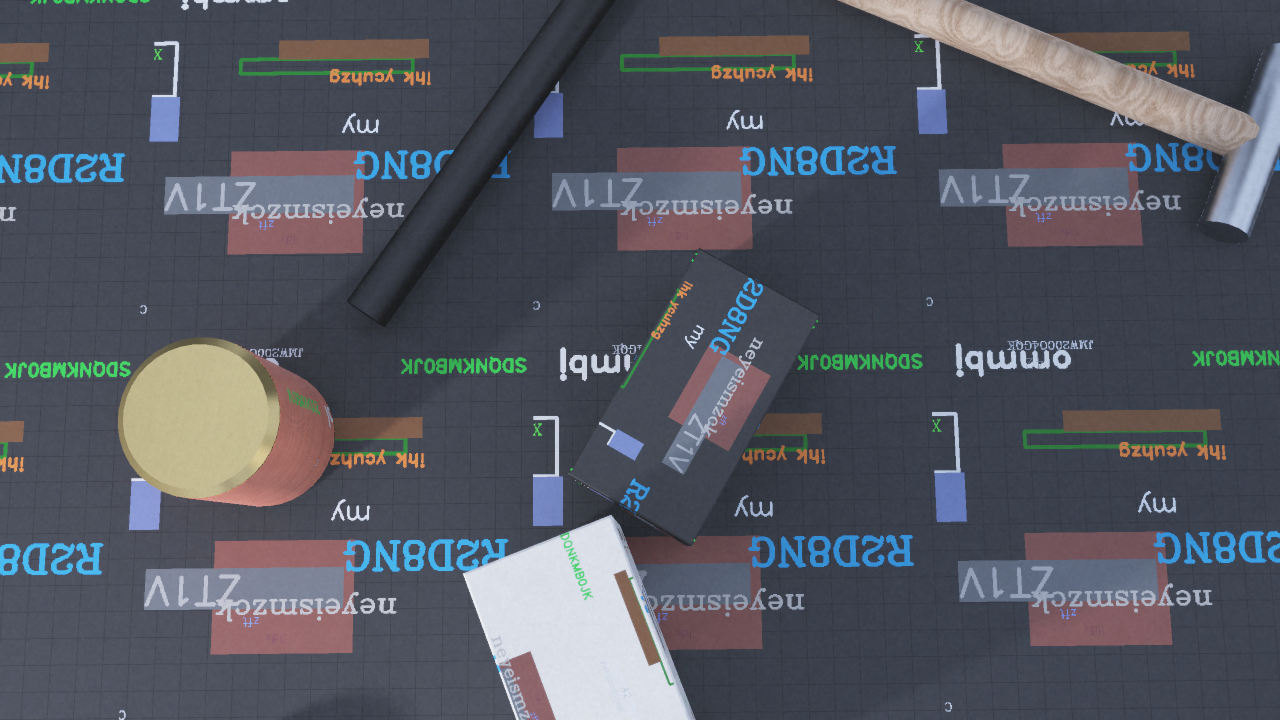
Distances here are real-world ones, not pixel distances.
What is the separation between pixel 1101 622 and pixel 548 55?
42.5cm

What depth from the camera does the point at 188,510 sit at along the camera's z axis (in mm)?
663

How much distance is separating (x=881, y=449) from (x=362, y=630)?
0.293m

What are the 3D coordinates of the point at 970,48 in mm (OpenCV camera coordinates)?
(184, -173, 686)

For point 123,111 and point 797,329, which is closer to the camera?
point 797,329

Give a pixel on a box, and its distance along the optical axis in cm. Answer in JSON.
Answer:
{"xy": [694, 397], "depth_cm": 59.7}

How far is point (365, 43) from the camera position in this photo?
0.703 m

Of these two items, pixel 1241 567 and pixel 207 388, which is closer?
pixel 207 388

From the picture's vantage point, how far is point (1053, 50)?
0.675 m

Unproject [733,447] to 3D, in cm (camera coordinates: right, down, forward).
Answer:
(4.5, 4.2, 59.3)

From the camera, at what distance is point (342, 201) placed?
27.13 inches

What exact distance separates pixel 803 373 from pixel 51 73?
17.99 inches

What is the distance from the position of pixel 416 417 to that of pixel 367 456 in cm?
3.3

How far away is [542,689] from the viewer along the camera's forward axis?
449mm

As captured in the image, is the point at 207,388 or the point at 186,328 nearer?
the point at 207,388

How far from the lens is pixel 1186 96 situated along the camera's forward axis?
672 millimetres

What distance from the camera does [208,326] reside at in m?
0.678

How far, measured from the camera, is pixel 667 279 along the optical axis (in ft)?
2.238
